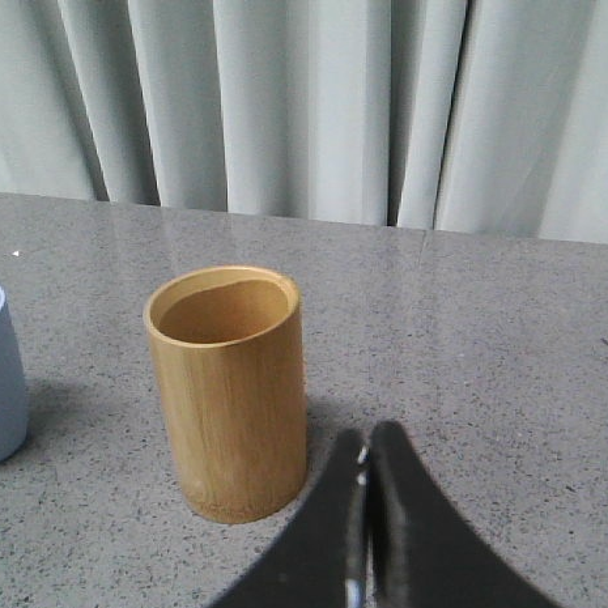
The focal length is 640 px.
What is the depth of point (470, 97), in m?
0.638
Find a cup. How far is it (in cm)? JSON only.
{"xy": [222, 323], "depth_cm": 38.7}
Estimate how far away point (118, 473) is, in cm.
40.7
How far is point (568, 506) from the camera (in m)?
0.391
